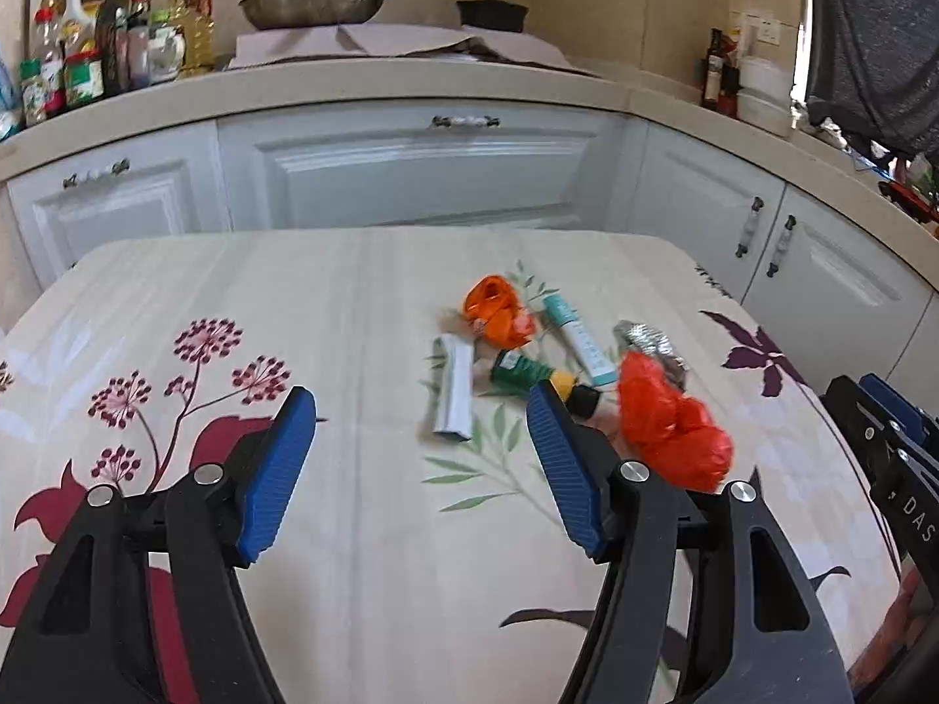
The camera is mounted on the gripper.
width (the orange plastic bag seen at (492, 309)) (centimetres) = 3.9
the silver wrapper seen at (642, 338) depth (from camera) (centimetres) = 27.4
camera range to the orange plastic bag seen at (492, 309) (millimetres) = 273
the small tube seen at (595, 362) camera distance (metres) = 0.264
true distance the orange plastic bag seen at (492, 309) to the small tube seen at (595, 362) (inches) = 3.3
